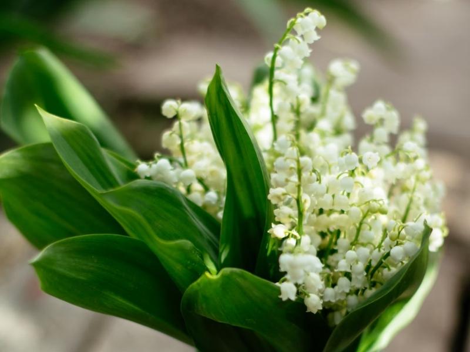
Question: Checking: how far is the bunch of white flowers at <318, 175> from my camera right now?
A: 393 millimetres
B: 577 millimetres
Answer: A

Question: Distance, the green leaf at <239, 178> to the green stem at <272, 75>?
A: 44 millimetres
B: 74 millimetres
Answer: A

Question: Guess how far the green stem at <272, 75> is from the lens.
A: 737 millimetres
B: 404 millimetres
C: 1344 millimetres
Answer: B

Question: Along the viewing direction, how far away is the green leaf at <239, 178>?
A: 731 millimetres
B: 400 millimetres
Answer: B

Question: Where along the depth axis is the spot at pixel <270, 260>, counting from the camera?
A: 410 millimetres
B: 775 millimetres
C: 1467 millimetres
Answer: A

